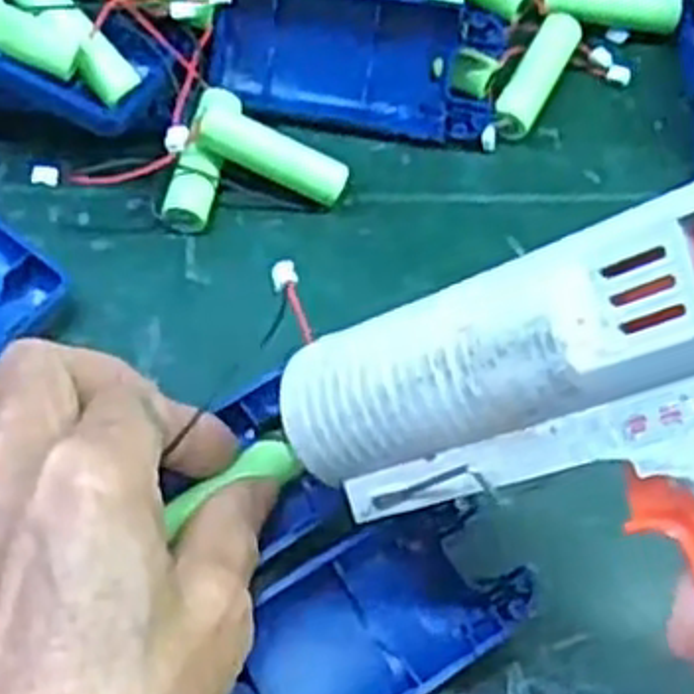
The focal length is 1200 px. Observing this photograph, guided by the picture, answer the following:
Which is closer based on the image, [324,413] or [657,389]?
[657,389]

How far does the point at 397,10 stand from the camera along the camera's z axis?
399 mm

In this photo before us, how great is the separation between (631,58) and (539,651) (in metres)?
0.219

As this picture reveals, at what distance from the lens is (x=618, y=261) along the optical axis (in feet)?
0.801

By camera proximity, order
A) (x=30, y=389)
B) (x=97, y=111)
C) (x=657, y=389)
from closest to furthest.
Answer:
(x=657, y=389), (x=30, y=389), (x=97, y=111)

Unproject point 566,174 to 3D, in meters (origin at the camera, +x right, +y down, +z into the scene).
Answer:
(0.074, -0.058, 0.404)

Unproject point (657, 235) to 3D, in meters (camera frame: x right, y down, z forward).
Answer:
(0.061, -0.022, 0.237)

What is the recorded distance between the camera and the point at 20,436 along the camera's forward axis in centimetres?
27.6

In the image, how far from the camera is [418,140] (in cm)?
40.3

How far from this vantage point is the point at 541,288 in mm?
252

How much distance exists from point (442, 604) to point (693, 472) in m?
0.107

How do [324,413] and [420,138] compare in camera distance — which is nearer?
[324,413]

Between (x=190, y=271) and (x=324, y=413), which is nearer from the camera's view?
(x=324, y=413)

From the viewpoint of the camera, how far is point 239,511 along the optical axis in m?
0.307

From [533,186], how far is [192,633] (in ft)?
0.684

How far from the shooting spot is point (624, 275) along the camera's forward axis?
0.242 m

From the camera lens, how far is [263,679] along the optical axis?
1.051 feet

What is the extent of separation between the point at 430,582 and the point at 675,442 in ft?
0.355

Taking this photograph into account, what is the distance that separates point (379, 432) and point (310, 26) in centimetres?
17.6

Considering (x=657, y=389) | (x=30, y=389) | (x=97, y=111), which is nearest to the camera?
(x=657, y=389)

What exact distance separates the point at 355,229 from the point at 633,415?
161 mm

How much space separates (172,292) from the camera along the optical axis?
37.2 centimetres

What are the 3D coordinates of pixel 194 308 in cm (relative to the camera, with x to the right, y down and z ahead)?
(-4.7, -1.2, 36.9)
